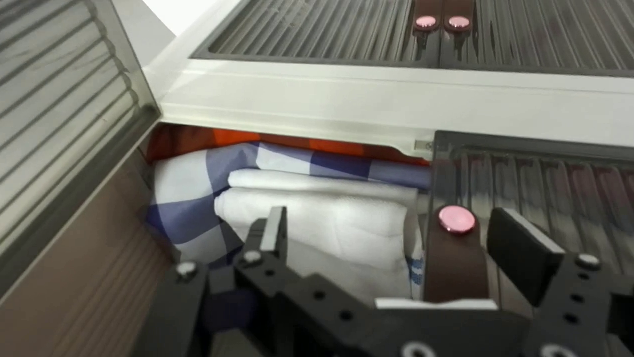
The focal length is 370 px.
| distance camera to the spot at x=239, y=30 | 0.32 m. |
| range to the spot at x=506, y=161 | 0.18 m. |
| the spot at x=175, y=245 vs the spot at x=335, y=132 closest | The spot at x=335, y=132. |
